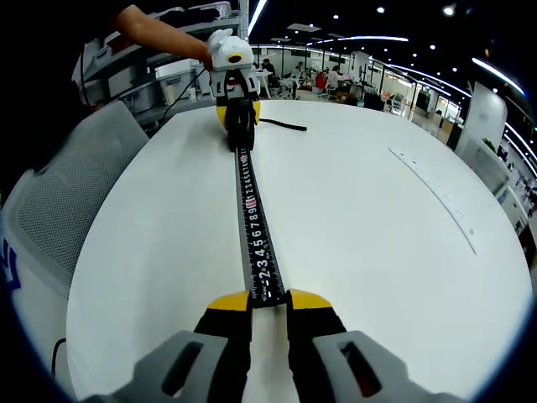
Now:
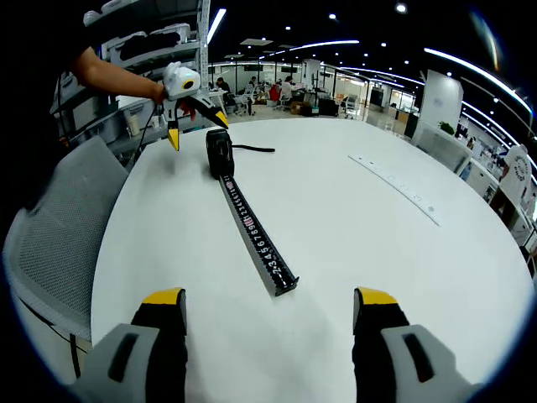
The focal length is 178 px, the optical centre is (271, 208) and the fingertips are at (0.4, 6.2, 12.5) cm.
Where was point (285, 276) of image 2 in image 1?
[273, 286]
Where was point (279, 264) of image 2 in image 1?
[271, 267]
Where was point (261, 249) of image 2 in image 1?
[254, 241]
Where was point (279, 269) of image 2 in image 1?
[269, 273]
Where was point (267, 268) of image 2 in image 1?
[253, 268]
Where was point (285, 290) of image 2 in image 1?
[267, 304]
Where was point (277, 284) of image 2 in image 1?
[258, 293]
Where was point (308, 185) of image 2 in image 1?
[338, 172]
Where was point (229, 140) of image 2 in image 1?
[251, 110]
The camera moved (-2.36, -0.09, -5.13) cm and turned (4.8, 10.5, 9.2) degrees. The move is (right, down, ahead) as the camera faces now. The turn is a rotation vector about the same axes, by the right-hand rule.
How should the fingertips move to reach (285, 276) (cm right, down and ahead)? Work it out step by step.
Match in image 1: (273, 286)
Lens distortion: small
Corrected for the turn = (273, 286) rotated by (-4.8, -10.5, -9.2) degrees = (254, 307)
Parallax in x = 254 - 285 = -31 px
Pixels from centre = 254 - 271 = -17 px
Depth = (focal length * move right - pixels from centre * move ahead) / parallax = (178 * (-2.36) - (-17) * (-5.13)) / (-31) = (-420.08 - 87.21) / (-31) = -507.29 / (-31) = 16.4 cm
Right of the camera ~ 1.4 cm
Down from the camera ~ 6.7 cm
From the fingertips = (right, down, depth) - fingertips = (1.4, 6.7, 16.4) - (0.4, 6.2, 12.5) = (1.0, 0.5, 3.9) cm
Would closing now pinch that exact spot? no
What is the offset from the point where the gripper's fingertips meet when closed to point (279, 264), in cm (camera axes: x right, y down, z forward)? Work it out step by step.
Match in image 1: (271, 267)
Lens distortion: small
Corrected for the turn = (271, 267) rotated by (-4.8, -10.5, -9.2) degrees = (249, 287)
Parallax in x = 249 - 279 = -30 px
Pixels from centre = 249 - 271 = -22 px
Depth = (focal length * move right - pixels from centre * move ahead) / parallax = (178 * (-2.36) - (-22) * (-5.13)) / (-30) = (-420.08 - 112.86) / (-30) = -532.94 / (-30) = 17.8 cm
Right of the camera ~ 0.8 cm
Down from the camera ~ 5.9 cm
From the fingertips = (right, down, depth) - fingertips = (0.8, 5.9, 17.8) - (0.4, 6.2, 12.5) = (0.4, -0.3, 5.3) cm
Would closing now pinch that exact spot? no
